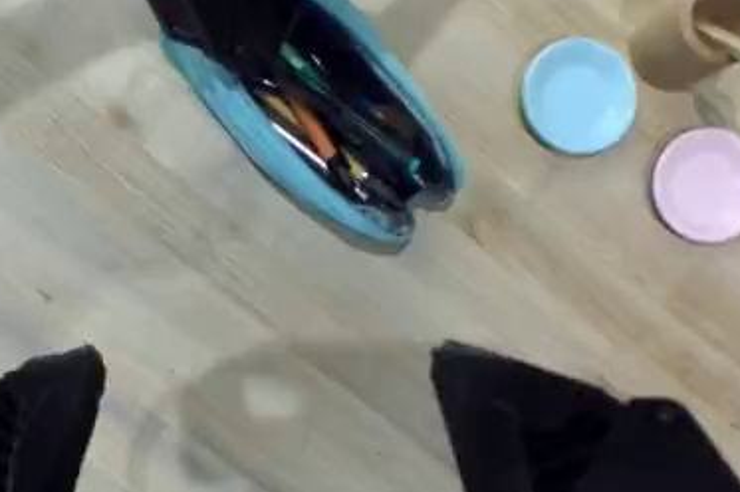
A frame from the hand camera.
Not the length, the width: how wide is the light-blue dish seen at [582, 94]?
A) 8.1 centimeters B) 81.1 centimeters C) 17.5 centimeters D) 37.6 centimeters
A) 8.1 centimeters
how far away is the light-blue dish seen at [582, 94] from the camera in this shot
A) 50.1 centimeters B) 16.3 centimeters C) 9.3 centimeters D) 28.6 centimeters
A) 50.1 centimeters
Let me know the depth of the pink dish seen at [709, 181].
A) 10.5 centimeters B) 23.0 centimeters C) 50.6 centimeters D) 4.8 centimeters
C) 50.6 centimeters
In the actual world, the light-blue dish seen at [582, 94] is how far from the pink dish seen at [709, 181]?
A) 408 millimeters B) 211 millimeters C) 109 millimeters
C) 109 millimeters
